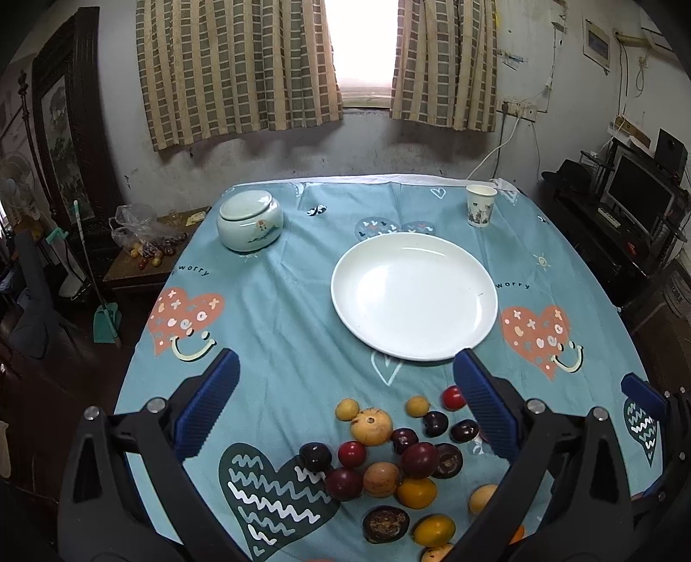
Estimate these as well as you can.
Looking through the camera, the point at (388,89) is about 901 millimetres away.
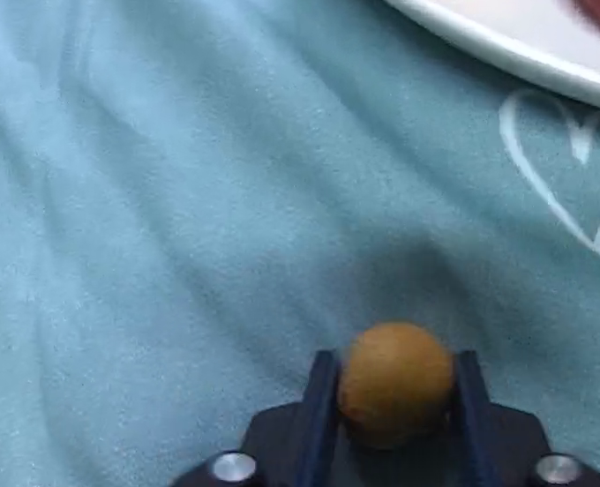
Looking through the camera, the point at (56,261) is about 143 millimetres away.
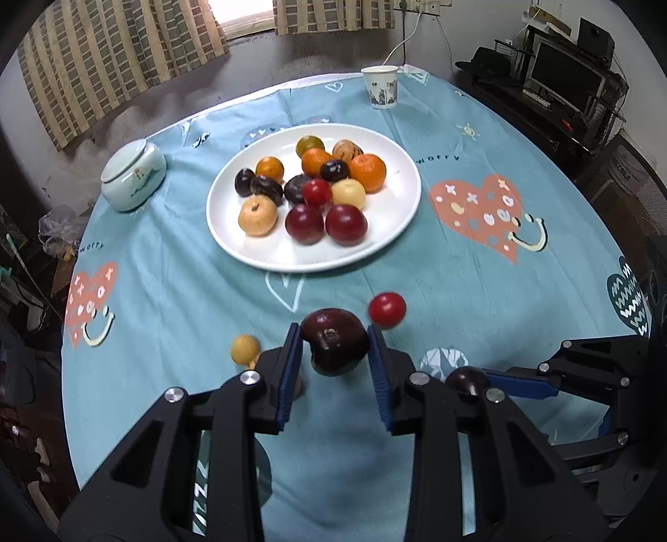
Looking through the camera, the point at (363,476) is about 152 millimetres away.
